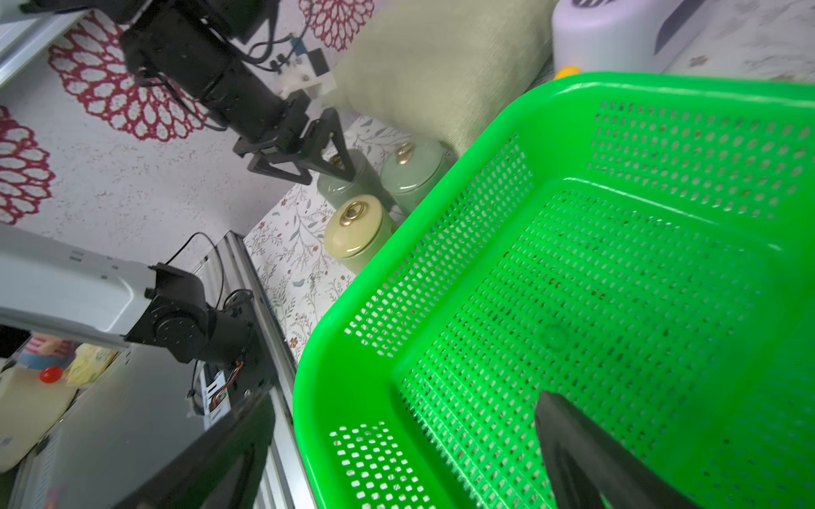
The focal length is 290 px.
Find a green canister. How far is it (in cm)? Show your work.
Position in the image: (414, 168)
Edges: (391, 195), (437, 141)
Size in the image = sqrt((437 - 391)**2 + (195 - 141)**2) = 71 px
Real size ~ 7.7 cm
Distance = focal length * real size / size in the image = 290 * 7.7 / 71 = 31.5 cm
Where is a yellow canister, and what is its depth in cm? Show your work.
Position in the image: (361, 228)
Edges: (334, 257), (380, 203)
Size in the image = sqrt((380 - 334)**2 + (257 - 203)**2) = 71 px
Real size ~ 7.5 cm
Distance = focal length * real size / size in the image = 290 * 7.5 / 71 = 30.6 cm
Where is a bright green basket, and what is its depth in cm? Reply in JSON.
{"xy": [598, 269], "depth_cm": 26.2}
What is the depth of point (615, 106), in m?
0.242
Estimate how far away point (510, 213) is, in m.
0.318
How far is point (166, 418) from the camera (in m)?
0.440
